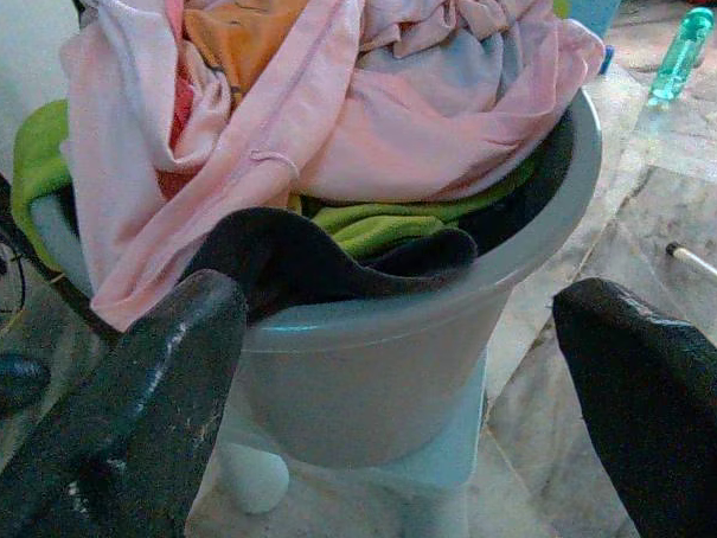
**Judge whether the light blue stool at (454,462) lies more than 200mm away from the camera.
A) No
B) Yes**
B

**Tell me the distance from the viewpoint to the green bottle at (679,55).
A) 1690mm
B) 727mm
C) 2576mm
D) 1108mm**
D

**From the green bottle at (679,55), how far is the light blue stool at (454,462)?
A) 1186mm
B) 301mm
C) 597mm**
A

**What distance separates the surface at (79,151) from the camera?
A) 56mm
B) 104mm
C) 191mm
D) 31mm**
C

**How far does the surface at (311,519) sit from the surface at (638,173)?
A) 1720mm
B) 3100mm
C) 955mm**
C

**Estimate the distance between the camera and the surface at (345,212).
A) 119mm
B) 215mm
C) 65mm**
B

